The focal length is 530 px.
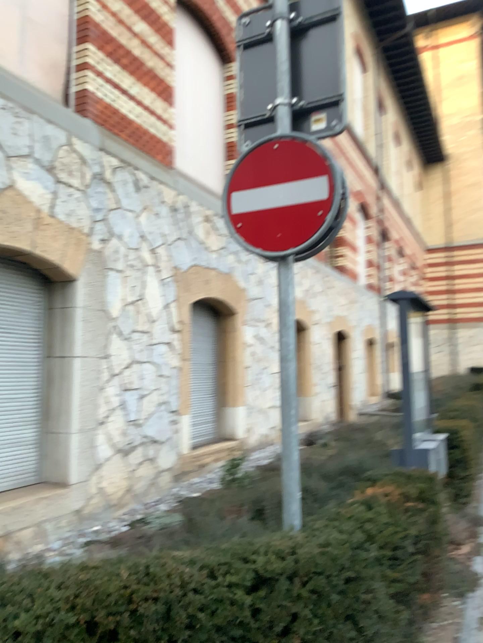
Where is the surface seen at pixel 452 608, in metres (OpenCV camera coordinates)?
(1.29, 1.78, 3.23)

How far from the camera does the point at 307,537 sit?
2.12 metres

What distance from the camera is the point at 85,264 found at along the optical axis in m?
4.81

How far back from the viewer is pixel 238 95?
9.04 ft

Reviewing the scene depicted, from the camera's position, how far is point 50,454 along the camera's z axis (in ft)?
15.4

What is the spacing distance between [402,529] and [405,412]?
149 centimetres

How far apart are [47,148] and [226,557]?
3.93 metres

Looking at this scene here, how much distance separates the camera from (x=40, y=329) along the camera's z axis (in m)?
4.77

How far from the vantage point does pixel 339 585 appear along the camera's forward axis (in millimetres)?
1986

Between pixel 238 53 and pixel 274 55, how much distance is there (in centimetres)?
30

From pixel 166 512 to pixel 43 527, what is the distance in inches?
38.3

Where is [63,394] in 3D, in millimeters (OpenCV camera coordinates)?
(-1567, 706, 4695)

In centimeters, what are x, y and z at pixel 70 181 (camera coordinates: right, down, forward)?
(-152, -120, 477)

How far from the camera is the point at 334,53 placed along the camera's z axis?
2.48 metres

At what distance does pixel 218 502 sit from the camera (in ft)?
14.3

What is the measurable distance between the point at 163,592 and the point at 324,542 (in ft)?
2.43

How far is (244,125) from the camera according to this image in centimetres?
270

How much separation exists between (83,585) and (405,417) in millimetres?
2946
